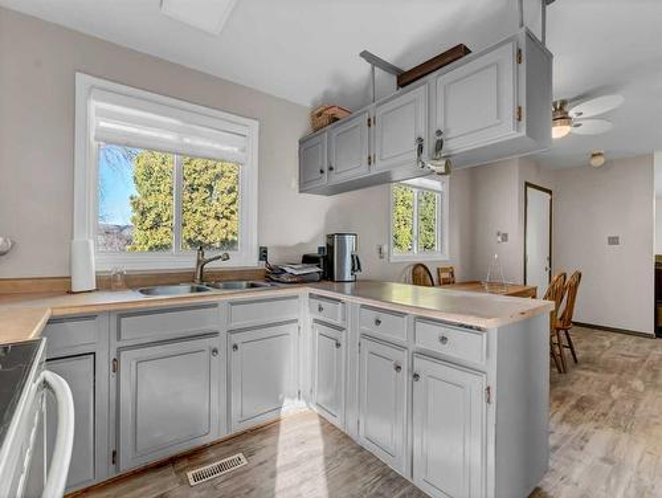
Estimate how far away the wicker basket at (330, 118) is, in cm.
277.9
